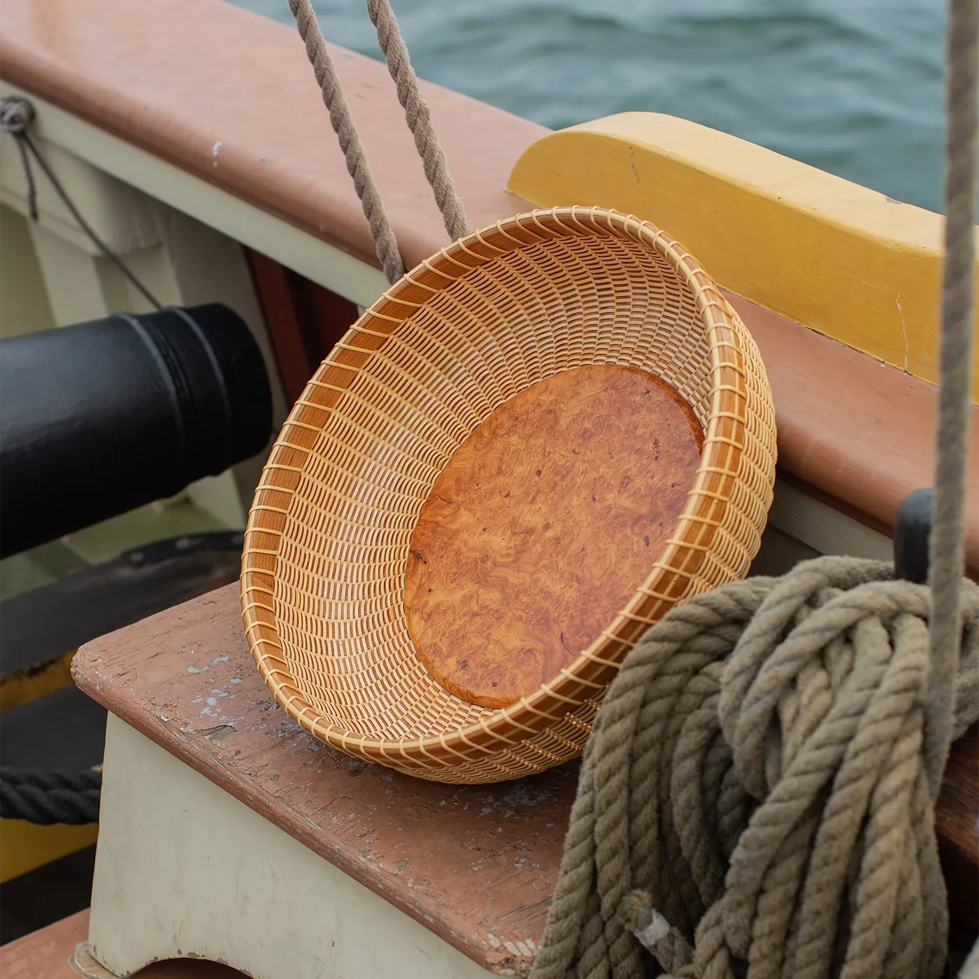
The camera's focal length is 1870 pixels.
- depth of the spot at pixel (154, 784): 94.3 cm
- the burl wood base at (546, 528) depth estimate: 90.6 cm
- the basket rim at (663, 570) observed depth: 76.5 cm
- camera-to-spot at pixel (287, 180) distance: 111.6 cm
- depth of the thin dark cord at (29, 179): 136.0 cm
